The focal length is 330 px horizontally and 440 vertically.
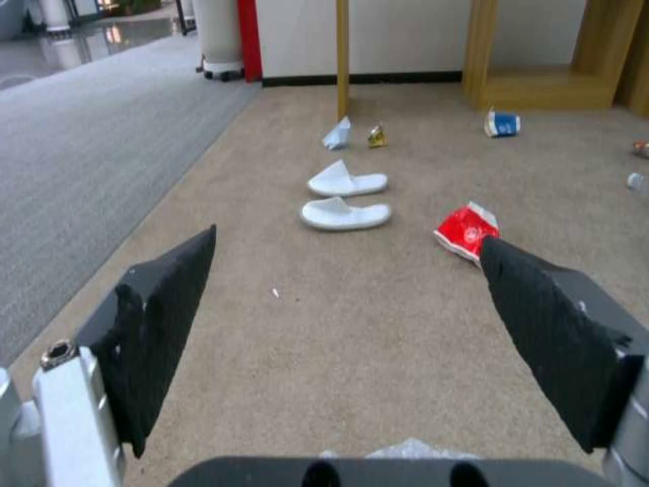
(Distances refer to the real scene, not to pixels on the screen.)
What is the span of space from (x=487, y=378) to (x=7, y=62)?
5.032 meters

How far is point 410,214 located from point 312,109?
0.925 meters

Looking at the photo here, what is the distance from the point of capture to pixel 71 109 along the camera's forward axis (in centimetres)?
201.9

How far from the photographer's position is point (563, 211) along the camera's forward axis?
35.69 inches

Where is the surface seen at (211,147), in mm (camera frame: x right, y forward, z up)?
(-490, 1409, 322)

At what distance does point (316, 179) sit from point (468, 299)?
1.757 ft

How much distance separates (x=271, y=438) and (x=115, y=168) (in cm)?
121.1

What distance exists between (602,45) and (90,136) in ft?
8.102

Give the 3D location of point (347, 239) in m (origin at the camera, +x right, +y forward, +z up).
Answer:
(0.056, 0.875, 0.016)

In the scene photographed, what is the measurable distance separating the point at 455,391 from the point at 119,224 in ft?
3.255

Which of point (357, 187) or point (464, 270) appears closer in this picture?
point (464, 270)

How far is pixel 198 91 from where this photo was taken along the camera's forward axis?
7.039 ft

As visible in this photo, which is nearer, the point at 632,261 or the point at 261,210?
the point at 632,261

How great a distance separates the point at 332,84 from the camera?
203.0cm

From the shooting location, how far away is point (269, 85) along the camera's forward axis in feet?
6.878

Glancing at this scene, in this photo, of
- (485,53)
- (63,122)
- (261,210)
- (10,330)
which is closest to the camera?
(10,330)

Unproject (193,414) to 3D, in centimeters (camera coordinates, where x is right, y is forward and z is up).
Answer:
(-22.2, 54.8, -20.8)

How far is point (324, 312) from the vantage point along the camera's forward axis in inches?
27.28

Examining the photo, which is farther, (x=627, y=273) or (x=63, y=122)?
(x=63, y=122)

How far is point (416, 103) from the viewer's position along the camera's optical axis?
1.658m

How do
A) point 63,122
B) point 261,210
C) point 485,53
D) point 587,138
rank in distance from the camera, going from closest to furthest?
point 261,210
point 587,138
point 485,53
point 63,122

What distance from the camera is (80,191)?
1.189 m

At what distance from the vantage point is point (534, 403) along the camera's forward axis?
527 millimetres
